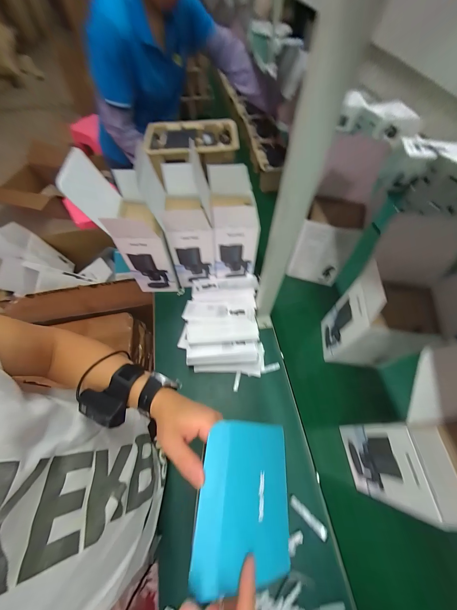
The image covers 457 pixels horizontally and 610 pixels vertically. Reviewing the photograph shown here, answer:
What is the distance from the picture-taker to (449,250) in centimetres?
40.8

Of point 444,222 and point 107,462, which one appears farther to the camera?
point 444,222

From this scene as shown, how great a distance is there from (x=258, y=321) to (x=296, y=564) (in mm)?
508

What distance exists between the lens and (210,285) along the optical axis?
0.69 meters

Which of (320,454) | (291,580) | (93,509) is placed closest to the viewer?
(93,509)

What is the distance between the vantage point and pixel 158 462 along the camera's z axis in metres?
0.43

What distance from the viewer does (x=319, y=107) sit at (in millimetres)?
247

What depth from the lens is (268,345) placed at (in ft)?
2.11

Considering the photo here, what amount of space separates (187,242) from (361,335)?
0.45m

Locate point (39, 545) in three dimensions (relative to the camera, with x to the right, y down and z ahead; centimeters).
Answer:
(-17.5, 22.3, 21.0)

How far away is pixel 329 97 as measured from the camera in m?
0.24

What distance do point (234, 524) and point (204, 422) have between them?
107mm

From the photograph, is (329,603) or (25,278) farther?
(25,278)

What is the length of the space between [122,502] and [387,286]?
596 mm

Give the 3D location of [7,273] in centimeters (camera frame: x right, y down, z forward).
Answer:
(-95.9, -13.7, 98.4)

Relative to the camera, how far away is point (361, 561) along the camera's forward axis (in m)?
0.78

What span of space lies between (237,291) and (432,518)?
0.55 metres

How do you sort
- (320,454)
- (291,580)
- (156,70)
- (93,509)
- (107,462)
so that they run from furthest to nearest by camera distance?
(156,70), (320,454), (291,580), (107,462), (93,509)

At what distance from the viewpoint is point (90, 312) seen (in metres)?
1.08

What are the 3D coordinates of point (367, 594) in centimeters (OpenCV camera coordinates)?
(43.4, 90.3, 70.6)

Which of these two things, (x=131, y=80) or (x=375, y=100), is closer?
(x=131, y=80)

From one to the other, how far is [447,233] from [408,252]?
58mm

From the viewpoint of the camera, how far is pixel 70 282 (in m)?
1.04
